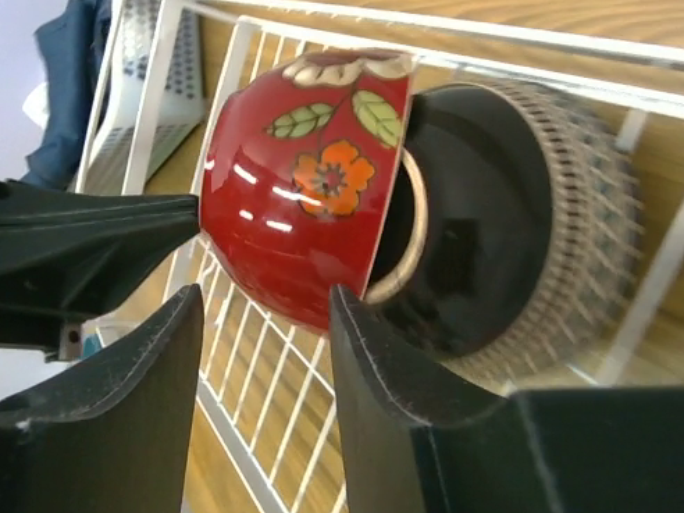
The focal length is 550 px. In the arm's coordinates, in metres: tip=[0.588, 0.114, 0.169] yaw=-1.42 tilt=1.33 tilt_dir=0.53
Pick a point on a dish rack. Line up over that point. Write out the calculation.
Dish rack: pixel (266, 392)
Going straight down, the gripper lands at: (562, 317)
Offset right in the picture ≈ -0.249 m
Offset up in the picture ≈ -0.038 m
Picture right, in the arm's axes = (cos(yaw), sin(yaw)) = (cos(-1.42), sin(-1.42)) = (0.150, -0.989)
Picture up, in the arm's axes = (-sin(yaw), cos(yaw)) = (0.989, 0.150)
Move = offset right · picture right + offset up · picture up = -0.249 · (0.150, -0.989) + (-0.038) · (0.989, 0.150) = (-0.075, 0.241) m
Target = tip + move = (0.588, 0.114) + (-0.075, 0.241) = (0.513, 0.355) m
Distance to move = √((-0.075)² + 0.241²) = 0.252 m
Lined up to begin with (within 0.02 m)? 0.252 ≥ 0.02, so no
